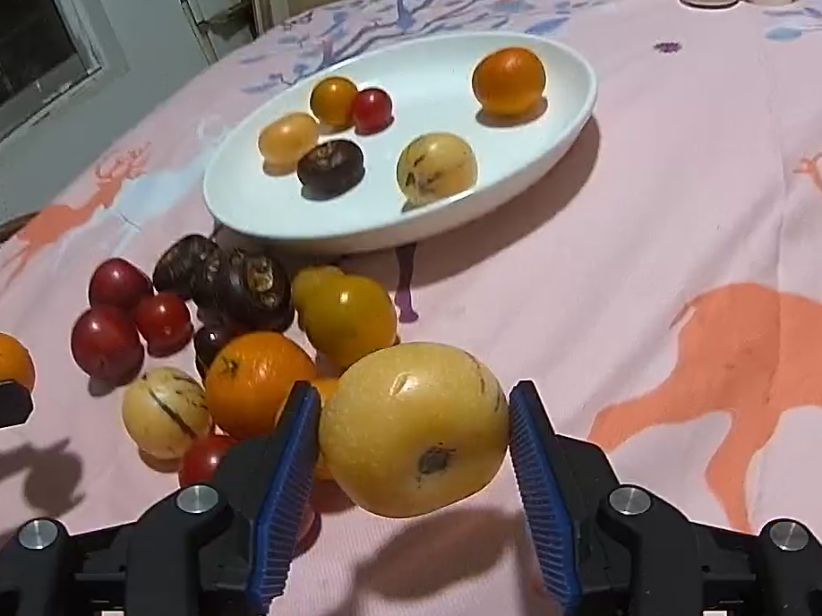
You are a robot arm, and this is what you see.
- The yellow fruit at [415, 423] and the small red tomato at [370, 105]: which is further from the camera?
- The small red tomato
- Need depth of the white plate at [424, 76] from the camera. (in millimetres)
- About 429 millimetres
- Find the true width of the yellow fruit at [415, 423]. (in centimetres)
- About 4.2 centimetres
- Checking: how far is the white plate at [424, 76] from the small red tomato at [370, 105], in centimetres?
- About 7.6 centimetres
